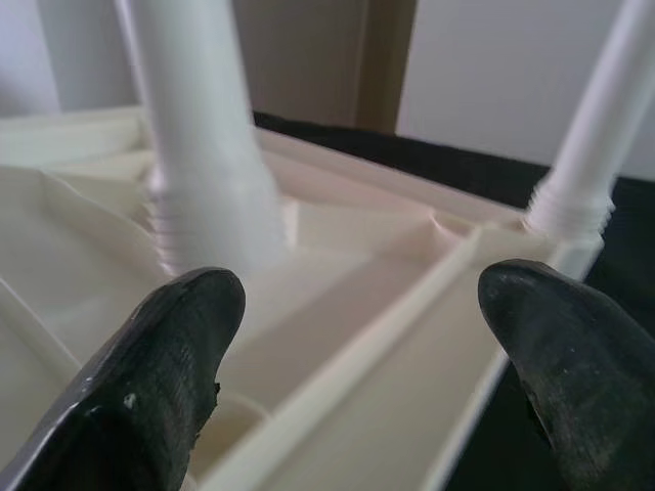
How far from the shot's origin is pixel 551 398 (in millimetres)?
74

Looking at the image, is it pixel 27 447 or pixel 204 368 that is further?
pixel 204 368

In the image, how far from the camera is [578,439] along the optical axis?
0.068 metres

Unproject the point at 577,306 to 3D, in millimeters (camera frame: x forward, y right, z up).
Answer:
(71, 43, -12)

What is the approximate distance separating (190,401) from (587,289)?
0.073 m

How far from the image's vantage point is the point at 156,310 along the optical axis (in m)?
0.072

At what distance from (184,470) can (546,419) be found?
66 millimetres

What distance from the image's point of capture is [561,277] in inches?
3.16

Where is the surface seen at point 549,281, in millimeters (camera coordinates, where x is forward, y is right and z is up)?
(80, 43, -8)

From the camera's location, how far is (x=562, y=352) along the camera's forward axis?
0.072m

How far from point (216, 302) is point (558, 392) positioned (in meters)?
0.067

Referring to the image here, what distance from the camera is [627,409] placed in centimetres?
6.0

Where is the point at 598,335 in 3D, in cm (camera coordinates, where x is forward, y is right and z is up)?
(6.6, 4.3, -1.5)

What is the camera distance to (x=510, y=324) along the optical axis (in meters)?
0.088

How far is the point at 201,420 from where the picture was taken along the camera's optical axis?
7.7cm

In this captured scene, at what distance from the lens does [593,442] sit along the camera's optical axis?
0.065 m

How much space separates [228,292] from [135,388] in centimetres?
3.7
